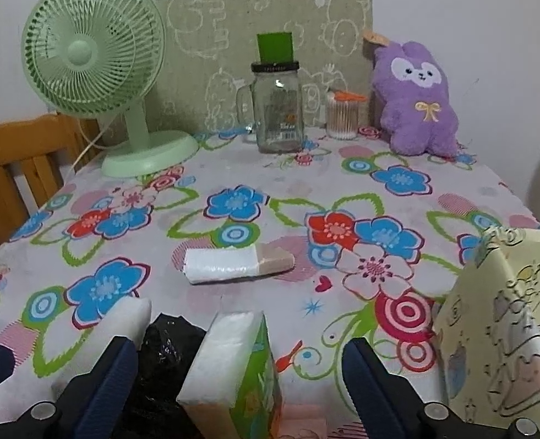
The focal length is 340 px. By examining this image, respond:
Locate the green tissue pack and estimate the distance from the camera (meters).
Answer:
(236, 395), 0.113 meters

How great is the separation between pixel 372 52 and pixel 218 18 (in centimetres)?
28.5

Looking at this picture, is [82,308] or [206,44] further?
[206,44]

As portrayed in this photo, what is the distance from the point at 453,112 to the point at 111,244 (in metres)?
0.548

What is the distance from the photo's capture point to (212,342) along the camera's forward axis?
136mm

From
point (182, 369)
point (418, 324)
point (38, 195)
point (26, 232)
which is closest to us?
point (182, 369)

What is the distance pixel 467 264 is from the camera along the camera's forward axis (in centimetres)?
17.2

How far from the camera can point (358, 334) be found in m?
0.228

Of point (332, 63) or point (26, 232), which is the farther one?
point (332, 63)

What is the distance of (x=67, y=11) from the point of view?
323 mm

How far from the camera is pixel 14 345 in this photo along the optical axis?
0.222 metres

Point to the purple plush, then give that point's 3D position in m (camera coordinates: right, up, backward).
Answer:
[415,100], at (0.232, 0.191, -0.481)

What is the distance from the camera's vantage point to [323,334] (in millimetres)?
231

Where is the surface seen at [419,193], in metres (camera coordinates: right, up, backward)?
(0.187, 0.036, -0.397)

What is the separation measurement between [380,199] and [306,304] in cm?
19.1

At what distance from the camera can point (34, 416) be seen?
0.189 feet

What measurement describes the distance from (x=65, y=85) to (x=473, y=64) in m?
0.718

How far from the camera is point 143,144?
54.1 centimetres

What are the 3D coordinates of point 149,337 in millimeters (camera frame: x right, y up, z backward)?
(-60, -58, -154)
